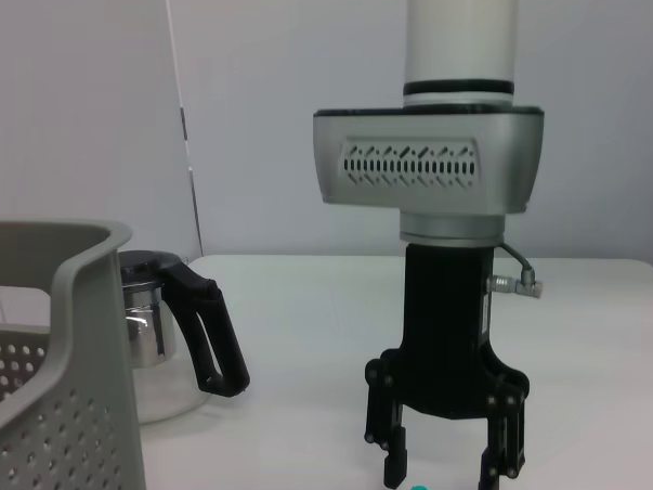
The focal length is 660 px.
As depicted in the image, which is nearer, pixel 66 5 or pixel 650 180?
pixel 66 5

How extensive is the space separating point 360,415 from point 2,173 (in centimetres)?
37.0

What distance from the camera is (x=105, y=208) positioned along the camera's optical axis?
0.715 metres

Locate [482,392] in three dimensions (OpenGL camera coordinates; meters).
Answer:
(0.076, -0.072, -0.323)

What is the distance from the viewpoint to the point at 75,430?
269 millimetres

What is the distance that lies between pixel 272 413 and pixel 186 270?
127mm

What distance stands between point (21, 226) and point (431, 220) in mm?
208

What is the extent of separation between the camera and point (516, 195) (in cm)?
28.4

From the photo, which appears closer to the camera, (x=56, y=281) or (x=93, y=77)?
(x=56, y=281)

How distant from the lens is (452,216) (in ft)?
0.983

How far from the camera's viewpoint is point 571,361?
1.800ft

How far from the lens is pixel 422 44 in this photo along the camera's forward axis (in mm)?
299

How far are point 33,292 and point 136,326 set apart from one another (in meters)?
0.182

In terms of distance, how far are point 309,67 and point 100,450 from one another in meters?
0.615

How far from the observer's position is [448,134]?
0.281 m

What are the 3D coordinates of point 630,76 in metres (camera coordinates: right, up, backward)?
(0.336, 0.186, -0.742)

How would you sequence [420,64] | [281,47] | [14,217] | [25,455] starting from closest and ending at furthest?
[25,455], [420,64], [14,217], [281,47]

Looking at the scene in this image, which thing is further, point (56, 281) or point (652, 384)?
point (652, 384)

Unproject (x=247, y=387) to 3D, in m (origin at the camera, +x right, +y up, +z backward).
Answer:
(-0.059, -0.107, -0.495)

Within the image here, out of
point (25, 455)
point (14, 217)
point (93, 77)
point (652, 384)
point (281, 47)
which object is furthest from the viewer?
point (281, 47)

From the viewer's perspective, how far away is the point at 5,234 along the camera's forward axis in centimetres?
34.5

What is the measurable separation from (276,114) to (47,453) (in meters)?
0.640

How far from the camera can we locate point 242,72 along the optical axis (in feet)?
2.733
